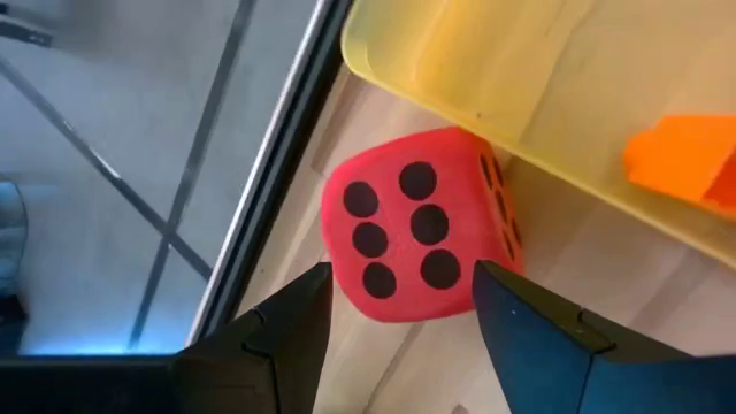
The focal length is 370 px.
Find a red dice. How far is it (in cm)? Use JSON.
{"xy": [416, 224], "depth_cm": 15.5}
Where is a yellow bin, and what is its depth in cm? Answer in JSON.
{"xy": [552, 79], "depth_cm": 19.8}
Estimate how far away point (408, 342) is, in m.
0.248
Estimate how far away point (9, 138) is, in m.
2.651
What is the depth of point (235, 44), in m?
1.541
